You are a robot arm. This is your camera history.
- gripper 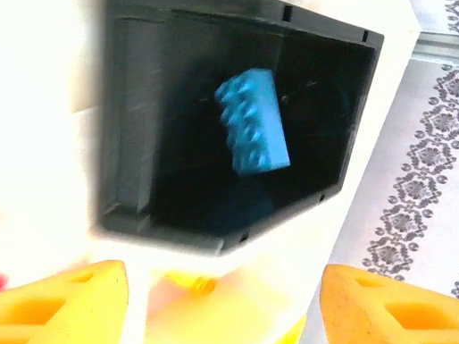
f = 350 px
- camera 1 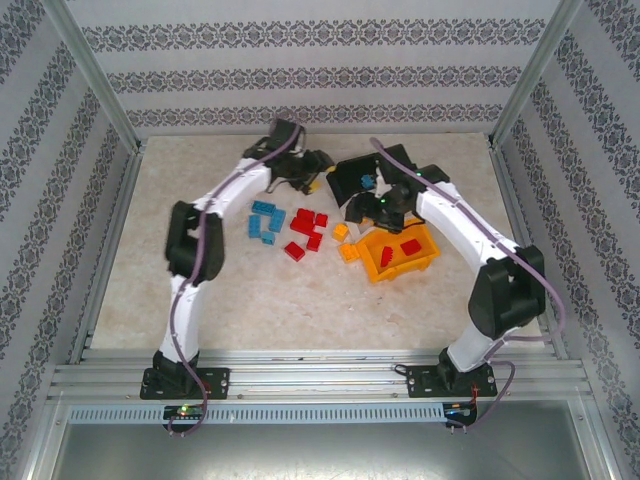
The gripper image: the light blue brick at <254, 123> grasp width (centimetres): 3.7
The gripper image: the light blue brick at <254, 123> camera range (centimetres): 22.7
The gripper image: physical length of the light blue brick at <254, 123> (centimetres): 6.4
